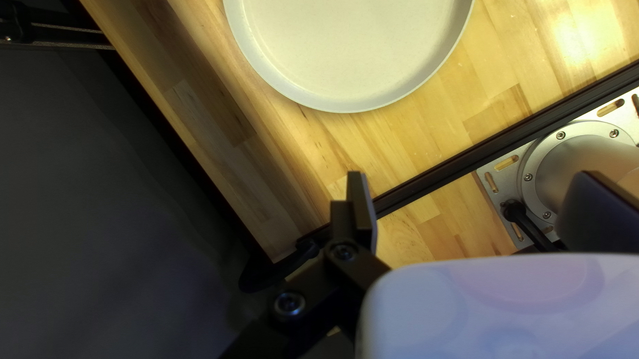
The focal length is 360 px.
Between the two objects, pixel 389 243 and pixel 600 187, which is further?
pixel 389 243

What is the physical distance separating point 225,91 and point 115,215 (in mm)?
191

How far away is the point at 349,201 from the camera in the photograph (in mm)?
126

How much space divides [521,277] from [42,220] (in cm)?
40.7

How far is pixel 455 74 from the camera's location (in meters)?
0.386

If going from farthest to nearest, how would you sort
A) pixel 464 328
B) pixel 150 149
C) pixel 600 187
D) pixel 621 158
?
pixel 150 149, pixel 621 158, pixel 600 187, pixel 464 328

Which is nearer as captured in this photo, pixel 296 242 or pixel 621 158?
pixel 621 158

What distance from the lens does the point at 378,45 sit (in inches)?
14.86

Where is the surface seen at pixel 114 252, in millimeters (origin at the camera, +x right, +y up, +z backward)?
(-221, -69, -382)

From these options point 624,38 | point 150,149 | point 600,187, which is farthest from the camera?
point 150,149

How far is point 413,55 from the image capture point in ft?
1.240

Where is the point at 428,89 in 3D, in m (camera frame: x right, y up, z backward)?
(0.120, 0.110, -0.393)

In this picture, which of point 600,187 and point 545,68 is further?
point 545,68

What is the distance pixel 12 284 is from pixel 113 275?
0.085 m

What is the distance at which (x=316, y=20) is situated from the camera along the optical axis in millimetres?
374

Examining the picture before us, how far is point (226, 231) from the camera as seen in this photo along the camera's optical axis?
1.684 ft

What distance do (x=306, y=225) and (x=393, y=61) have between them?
0.222m

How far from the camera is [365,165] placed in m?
0.427

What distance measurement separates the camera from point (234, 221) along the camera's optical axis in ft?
1.537

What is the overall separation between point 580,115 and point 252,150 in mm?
367

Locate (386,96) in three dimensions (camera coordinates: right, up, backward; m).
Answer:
(0.073, 0.101, -0.389)

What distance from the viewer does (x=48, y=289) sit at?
12.31 inches

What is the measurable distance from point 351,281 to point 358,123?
33.4 centimetres
